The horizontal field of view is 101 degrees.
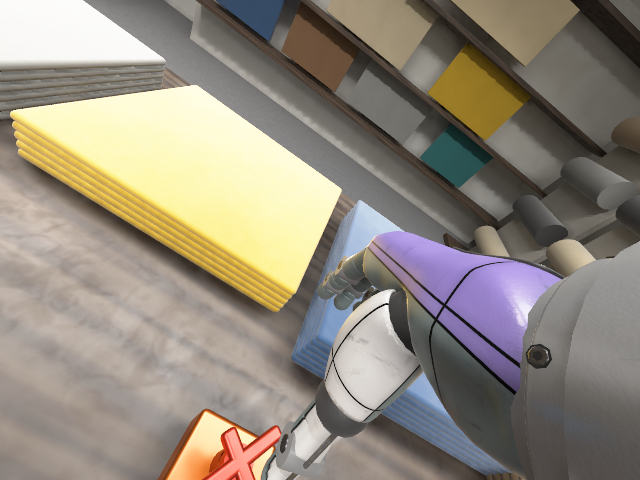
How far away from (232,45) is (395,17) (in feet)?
6.01

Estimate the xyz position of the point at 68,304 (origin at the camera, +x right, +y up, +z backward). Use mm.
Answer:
(-313, -80, -327)

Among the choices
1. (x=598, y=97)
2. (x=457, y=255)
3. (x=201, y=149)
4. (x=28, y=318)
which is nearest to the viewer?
(x=457, y=255)

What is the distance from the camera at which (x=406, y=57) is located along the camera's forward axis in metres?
2.54

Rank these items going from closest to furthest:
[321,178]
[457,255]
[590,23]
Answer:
[457,255]
[321,178]
[590,23]

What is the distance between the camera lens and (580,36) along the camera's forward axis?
2318 mm

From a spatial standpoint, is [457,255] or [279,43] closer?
[457,255]

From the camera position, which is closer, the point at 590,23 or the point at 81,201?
the point at 81,201

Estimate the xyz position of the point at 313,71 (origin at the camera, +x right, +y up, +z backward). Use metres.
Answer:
(-0.069, 1.800, -2.806)

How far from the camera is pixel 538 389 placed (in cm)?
4.2

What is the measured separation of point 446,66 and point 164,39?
9.586ft

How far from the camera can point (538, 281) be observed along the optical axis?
0.06 metres

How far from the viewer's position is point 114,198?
0.41 meters

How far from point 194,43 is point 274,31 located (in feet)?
3.32

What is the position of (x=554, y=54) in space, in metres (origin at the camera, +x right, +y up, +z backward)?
(2.161, 1.709, -2.421)

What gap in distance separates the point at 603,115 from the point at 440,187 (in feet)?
5.12

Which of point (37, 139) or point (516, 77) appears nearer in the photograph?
point (37, 139)

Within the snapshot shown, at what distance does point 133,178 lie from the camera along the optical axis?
398 millimetres

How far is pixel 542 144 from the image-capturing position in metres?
2.83

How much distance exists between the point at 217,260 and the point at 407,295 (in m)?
0.40

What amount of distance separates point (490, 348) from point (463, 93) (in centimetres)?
323.7

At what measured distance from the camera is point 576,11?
2111mm

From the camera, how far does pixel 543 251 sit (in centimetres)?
244.0
